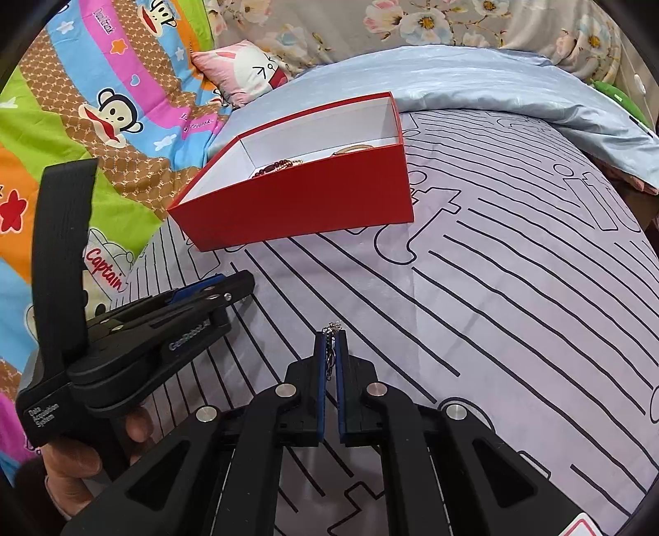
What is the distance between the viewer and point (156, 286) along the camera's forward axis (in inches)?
10.18

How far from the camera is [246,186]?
18.1 cm

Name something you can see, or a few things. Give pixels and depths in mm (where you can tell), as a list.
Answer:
- striped sheet [515,330]: 114 mm
- cartoon-print quilt [103,124]
- pale blue pillow [474,74]
- thin silver chain [330,357]
- red box [305,202]: 190 mm

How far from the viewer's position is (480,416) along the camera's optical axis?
9.7 cm

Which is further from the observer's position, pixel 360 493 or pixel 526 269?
pixel 526 269

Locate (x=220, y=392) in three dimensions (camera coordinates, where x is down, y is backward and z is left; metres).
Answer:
(0.079, -0.151, 0.076)

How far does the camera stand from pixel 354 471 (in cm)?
10.0

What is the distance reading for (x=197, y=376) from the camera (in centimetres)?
16.3

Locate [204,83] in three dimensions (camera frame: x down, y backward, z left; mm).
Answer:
(-748, -681, 490)

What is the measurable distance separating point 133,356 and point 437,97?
46.4cm

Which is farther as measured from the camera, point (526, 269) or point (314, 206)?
point (314, 206)

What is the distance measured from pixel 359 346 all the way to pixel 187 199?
237 mm

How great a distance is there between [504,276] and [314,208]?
14.5 cm

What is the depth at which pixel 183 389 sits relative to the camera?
0.523ft

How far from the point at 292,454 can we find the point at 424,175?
0.25 metres

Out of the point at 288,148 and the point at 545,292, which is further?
the point at 288,148

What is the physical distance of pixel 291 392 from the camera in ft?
0.25

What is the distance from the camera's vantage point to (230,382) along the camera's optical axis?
0.15 meters
